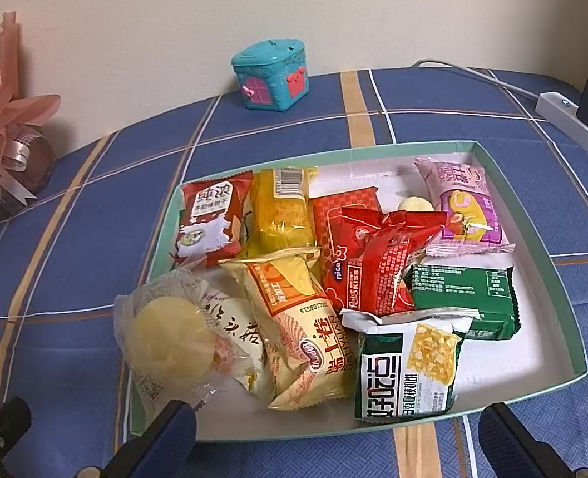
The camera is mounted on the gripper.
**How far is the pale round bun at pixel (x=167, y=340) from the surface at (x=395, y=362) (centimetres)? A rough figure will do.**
13

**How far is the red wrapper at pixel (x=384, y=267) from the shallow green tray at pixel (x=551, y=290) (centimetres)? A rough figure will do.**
13

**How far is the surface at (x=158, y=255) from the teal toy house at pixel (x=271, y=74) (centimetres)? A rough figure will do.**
26

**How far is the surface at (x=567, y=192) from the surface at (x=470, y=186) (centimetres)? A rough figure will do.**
14

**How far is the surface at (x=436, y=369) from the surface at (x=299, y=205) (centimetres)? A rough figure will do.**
15

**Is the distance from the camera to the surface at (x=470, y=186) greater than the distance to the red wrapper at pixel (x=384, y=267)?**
yes

